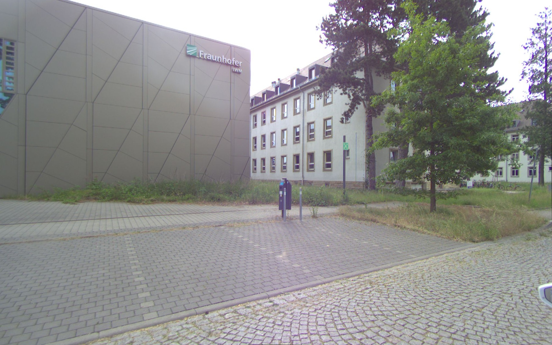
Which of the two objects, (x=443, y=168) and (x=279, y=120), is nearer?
(x=443, y=168)

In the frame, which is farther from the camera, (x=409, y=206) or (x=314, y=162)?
(x=314, y=162)

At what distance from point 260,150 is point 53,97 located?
30747mm

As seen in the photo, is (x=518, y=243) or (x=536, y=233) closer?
(x=518, y=243)

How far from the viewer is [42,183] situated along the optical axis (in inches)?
561

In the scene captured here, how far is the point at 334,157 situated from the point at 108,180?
20837mm

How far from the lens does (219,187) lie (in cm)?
1519

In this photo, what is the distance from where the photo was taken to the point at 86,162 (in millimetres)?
15224

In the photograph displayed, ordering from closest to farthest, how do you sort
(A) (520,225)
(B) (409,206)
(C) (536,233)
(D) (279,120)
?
(C) (536,233), (A) (520,225), (B) (409,206), (D) (279,120)

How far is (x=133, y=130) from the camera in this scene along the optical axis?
1633cm

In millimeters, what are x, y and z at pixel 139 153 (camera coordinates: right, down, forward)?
(-8115, -1214, 16523)

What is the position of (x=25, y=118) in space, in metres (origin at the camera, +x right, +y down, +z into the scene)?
(-12.39, -2.64, 13.90)

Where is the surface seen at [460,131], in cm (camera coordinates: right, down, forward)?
(650, -147, 1009)

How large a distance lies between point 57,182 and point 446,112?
716 inches

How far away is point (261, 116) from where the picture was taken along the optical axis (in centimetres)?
4397

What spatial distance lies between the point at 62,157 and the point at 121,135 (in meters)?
2.96

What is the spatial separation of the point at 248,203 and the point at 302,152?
2212 centimetres

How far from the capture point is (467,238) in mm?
7364

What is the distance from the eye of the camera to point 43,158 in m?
14.3

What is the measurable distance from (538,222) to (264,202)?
10250 millimetres

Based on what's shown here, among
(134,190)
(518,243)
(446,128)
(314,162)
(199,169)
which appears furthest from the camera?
(314,162)

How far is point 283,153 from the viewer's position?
38.5m

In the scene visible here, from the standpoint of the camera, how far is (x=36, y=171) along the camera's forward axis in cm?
1415
